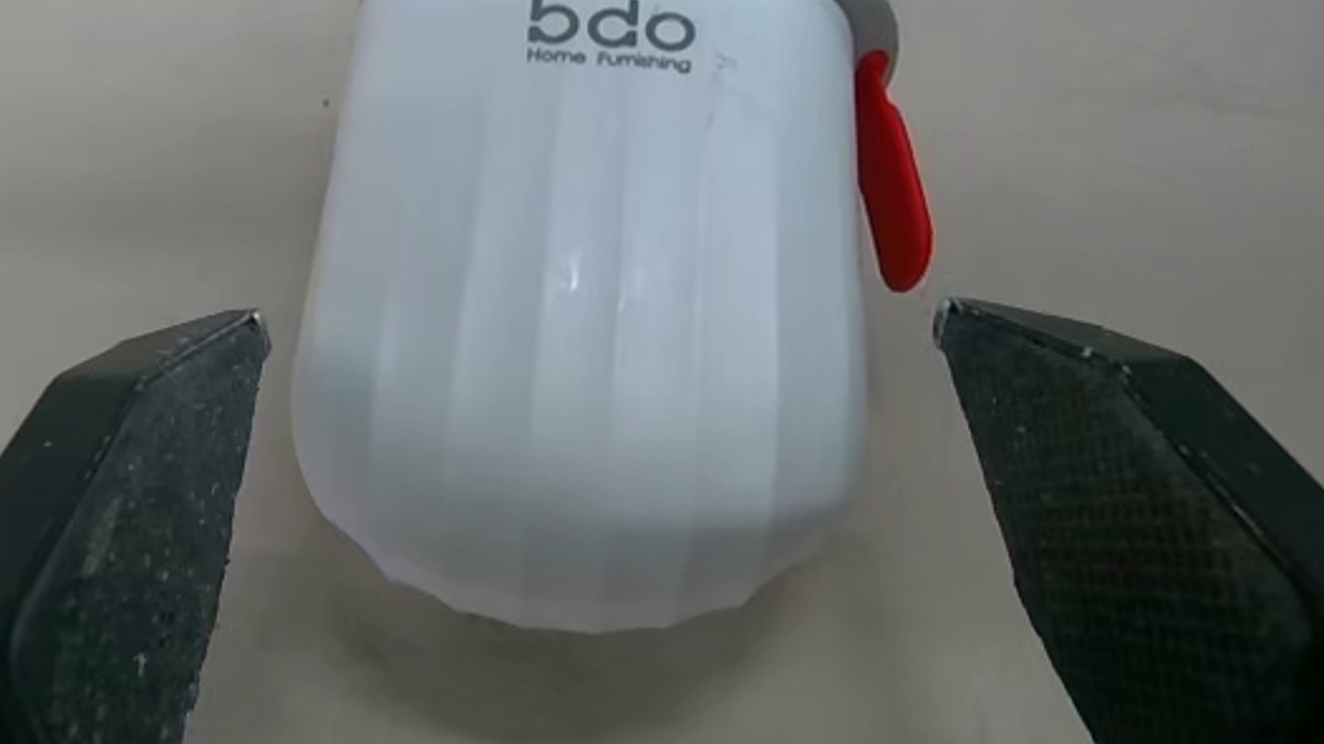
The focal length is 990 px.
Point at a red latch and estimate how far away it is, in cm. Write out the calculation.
Pixel: (891, 180)
Edges: (862, 58), (915, 284)
Size in pixels = √((915 − 862)² + (284 − 58)²) = 232 px
True size ≈ 2.9 cm
Depth = focal length × true size / size in pixels = 990 × 2.9 / 232 = 12.4 cm
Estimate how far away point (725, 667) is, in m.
0.116
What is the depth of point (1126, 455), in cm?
7.2
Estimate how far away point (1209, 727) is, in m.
0.065
